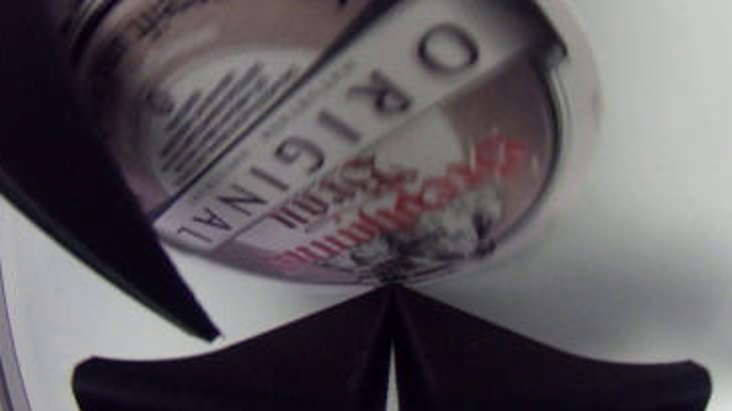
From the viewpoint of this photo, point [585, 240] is 0.096 meters away.
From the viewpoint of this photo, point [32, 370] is 0.238 meters away.
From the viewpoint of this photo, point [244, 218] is 0.090 meters away.
